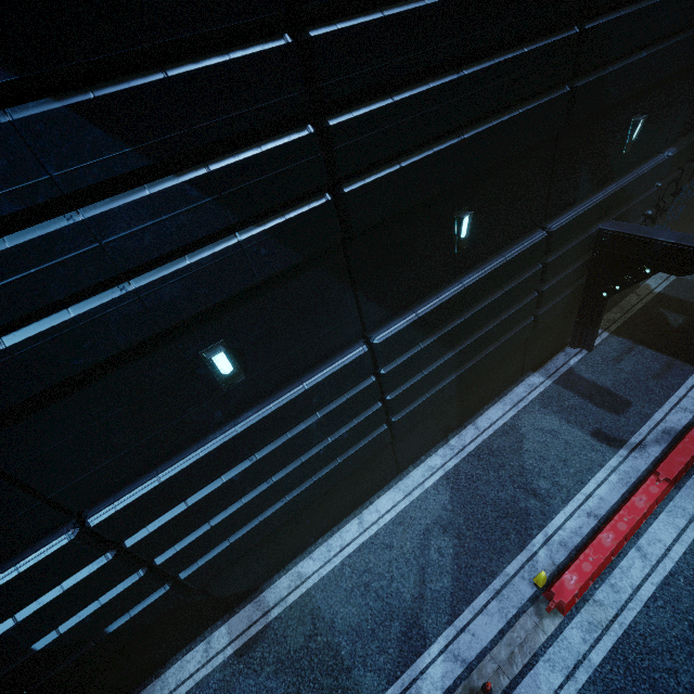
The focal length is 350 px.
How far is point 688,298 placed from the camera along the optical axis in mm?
14211

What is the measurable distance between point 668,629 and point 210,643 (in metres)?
10.7

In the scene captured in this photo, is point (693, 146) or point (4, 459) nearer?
point (4, 459)

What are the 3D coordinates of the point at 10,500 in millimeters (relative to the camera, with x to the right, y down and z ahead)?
(-4855, 2213, 5004)

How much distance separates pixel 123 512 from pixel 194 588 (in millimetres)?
3789

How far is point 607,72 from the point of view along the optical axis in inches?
298

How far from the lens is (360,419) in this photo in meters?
8.42

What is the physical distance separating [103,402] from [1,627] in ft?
14.3

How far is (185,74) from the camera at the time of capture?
3.78 meters

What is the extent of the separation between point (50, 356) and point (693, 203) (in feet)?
69.5

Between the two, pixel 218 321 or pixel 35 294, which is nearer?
pixel 35 294

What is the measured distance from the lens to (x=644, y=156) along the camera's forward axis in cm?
1060

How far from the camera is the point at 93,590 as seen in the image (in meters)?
6.31

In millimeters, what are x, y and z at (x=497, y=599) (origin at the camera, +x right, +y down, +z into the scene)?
(3655, 6136, 8445)

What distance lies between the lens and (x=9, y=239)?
3.65 m

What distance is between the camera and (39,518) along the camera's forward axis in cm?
537

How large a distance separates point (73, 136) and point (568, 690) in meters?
12.3

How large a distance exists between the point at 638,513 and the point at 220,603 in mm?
10772

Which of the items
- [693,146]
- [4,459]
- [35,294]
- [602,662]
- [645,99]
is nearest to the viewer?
[35,294]

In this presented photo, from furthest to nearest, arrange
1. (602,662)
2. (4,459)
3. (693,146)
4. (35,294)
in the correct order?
(693,146), (602,662), (4,459), (35,294)

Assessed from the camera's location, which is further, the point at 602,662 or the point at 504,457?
the point at 504,457

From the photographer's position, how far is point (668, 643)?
729 centimetres

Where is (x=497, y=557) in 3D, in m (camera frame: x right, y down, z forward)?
(3.93, 5.51, 9.07)
